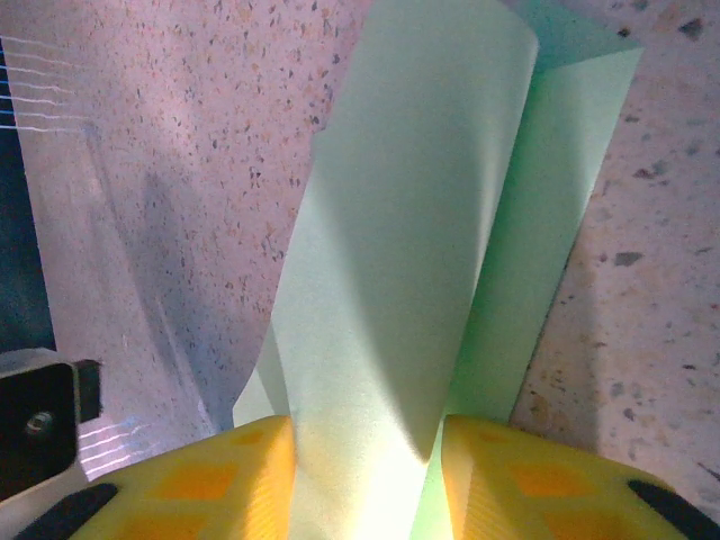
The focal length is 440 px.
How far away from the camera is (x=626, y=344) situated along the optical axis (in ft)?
0.225

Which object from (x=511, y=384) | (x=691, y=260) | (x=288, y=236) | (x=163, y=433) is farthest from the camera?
(x=163, y=433)

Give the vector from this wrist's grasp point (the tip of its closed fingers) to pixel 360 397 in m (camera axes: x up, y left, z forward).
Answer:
(0.008, 0.002, 0.001)

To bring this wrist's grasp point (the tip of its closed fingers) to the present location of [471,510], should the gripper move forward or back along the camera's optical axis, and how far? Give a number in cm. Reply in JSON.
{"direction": "back", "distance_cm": 2.2}

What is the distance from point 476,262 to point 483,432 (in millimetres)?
31

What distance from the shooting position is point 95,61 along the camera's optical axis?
0.824 feet

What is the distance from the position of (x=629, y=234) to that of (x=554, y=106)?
0.023 m

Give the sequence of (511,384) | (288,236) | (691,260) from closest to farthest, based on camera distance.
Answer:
(691,260) → (511,384) → (288,236)

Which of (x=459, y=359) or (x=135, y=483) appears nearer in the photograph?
(x=135, y=483)

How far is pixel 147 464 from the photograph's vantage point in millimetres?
70

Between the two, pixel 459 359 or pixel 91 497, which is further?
pixel 459 359

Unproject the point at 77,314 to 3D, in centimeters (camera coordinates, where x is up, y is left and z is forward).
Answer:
(-3.8, 27.1, 41.6)

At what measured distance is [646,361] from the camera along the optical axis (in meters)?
0.067

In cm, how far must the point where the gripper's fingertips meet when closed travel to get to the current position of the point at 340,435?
0.7

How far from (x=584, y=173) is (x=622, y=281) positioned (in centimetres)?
1.8

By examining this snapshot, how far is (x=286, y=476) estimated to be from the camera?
86 mm

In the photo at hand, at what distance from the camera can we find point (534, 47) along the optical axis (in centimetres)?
6.9

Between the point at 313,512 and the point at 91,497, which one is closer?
the point at 91,497

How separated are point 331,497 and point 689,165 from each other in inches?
3.67

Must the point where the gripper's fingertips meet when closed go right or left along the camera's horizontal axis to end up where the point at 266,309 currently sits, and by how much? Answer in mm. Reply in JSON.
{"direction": "left", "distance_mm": 34}

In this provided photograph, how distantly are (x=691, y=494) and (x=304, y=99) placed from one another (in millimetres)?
115

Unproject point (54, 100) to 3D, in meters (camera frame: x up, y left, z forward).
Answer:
(0.140, 0.247, 0.350)

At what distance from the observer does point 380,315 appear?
90 millimetres

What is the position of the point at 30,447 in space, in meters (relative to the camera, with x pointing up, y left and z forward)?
(-0.057, 0.109, 0.144)

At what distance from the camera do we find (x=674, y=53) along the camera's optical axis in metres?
0.059

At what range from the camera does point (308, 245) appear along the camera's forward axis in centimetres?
10.2

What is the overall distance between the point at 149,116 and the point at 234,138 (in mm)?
83
